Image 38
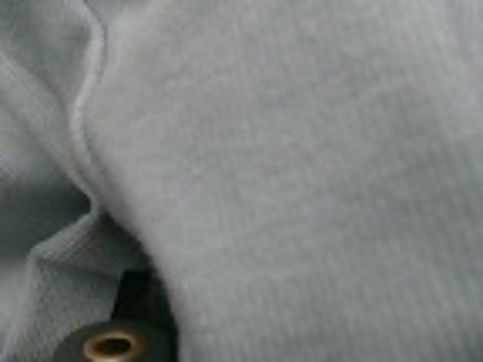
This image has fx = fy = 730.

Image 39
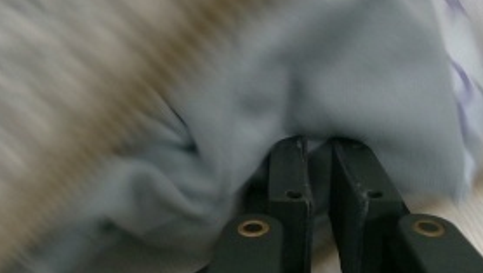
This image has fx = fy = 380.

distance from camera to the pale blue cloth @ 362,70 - 4 inches.
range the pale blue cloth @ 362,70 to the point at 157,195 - 2 inches.
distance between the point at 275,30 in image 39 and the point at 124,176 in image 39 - 2 inches.
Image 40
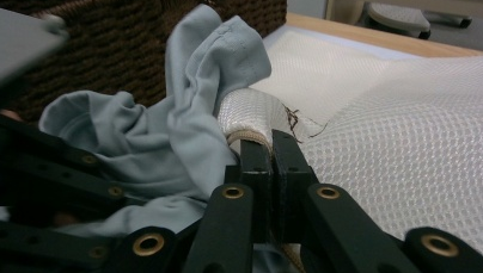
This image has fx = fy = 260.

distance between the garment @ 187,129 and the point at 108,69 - 6 inches.
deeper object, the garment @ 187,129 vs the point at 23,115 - The point at 23,115.
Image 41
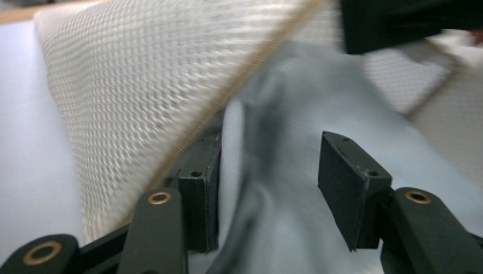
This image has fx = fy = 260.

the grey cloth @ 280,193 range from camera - 6 inches.
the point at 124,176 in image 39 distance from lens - 4 inches.
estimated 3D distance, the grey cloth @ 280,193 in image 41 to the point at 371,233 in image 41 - 4 inches.
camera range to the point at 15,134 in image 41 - 7 inches.
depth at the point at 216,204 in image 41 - 3 inches.
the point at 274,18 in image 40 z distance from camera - 15 inches.
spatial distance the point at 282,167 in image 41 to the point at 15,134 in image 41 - 7 inches.
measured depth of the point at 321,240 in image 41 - 5 inches.
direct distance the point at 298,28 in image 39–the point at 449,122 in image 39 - 2 inches.
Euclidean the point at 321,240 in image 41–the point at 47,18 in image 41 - 13 inches.
